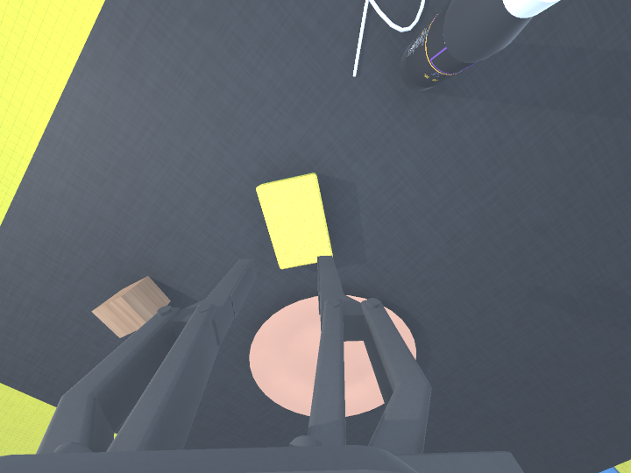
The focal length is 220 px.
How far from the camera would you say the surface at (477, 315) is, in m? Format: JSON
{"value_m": 0.327}
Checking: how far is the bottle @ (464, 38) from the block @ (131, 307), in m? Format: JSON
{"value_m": 0.387}
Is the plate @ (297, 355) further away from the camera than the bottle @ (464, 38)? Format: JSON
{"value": true}
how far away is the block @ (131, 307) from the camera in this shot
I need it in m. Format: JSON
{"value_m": 0.262}
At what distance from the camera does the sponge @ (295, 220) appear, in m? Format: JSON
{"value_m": 0.245}
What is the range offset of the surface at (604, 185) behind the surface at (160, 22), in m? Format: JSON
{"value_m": 0.056}
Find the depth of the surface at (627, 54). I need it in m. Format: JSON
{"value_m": 0.216}
